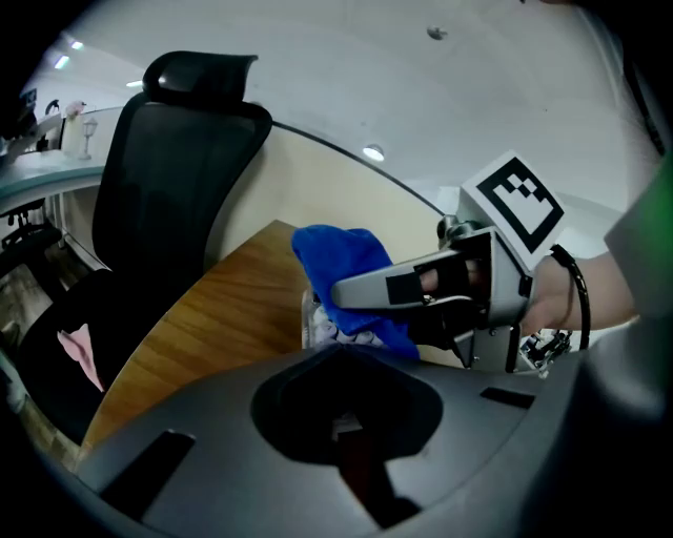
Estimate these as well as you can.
(1) Work out how far the spot at (267, 280) is from the camera's viewpoint. Answer in cm. Leave out the unit.
Solution: 20.1
(2) Determine whether the cloth at (342, 264) is located at a distance greater than 9 centimeters from the camera.
Solution: yes
(3) what is distance of the spot at (245, 166) to the camera
Answer in cm. Leave out the unit.
Solution: 30.4
(4) So how far away from us is the spot at (348, 312) in this picture? Answer in cm. Leave out the unit.
Solution: 13.0
(5) What's the front-to-back distance from the spot at (296, 345) to the spot at (281, 176), relative to the camera? Answer in cm. Leave out the unit.
Solution: 27.7
(6) What distance separates the spot at (426, 152) from the camera? Answer in cm. Leave out the unit.
Solution: 48.6
(7) How far does the spot at (380, 336) lie from the point of view of this shot? Answer in cm. Leave out the unit.
Solution: 11.8
